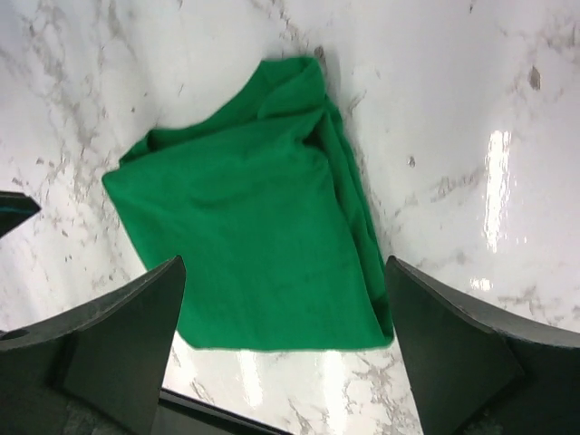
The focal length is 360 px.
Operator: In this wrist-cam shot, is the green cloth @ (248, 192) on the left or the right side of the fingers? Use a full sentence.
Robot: To reach the green cloth @ (248, 192), the hand has to go left.
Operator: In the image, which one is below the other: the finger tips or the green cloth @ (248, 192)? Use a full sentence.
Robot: In the image, the finger tips are below the green cloth @ (248, 192).
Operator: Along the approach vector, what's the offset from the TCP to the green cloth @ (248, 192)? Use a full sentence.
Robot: The gripper's remaining advance to be level with the green cloth @ (248, 192) is 10.9 cm.
